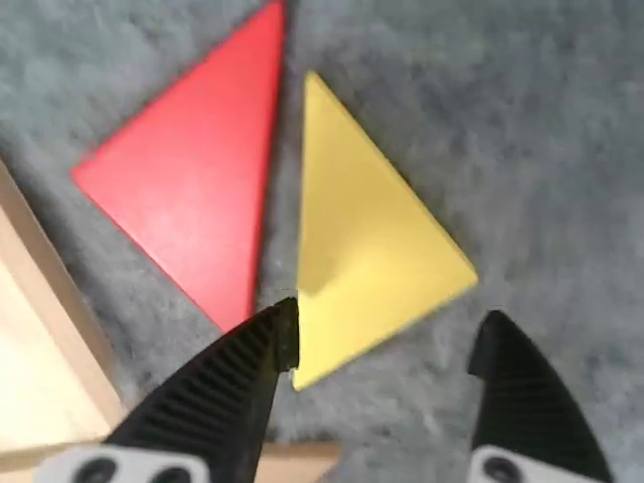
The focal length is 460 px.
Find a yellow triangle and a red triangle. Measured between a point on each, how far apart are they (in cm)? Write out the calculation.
Yellow triangle: at (367, 236), depth ≈ 13.1 cm
Red triangle: at (192, 192), depth ≈ 12.5 cm
Difference in the image plane ≈ 5.0 cm
Depth difference = 13.1 - 12.5 = 0.6 cm
Distance = sqrt(difference in the image plane^2 + depth difference^2) = sqrt(5.0^2 + 0.6^2) = 5.0 cm
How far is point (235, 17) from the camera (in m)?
0.11
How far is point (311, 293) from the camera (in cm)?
14.1
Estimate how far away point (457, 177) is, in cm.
12.5
